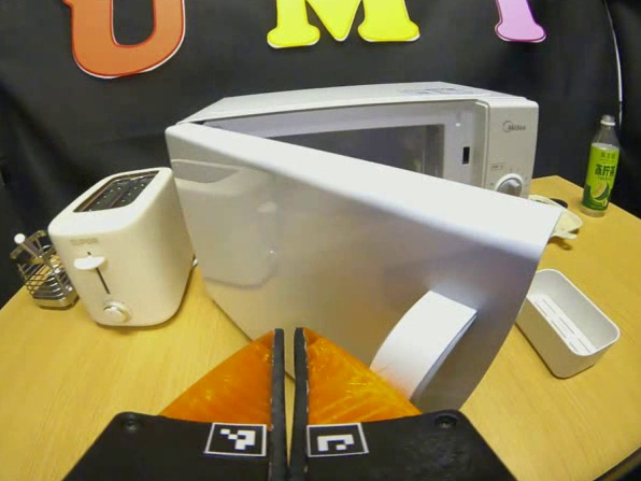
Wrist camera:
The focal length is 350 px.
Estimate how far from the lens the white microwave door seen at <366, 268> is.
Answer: 15.1cm.
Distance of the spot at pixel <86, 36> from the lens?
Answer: 45.5cm.
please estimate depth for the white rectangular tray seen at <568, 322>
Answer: 30.6cm.
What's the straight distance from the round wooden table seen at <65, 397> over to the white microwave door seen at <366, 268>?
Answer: 34.2cm.
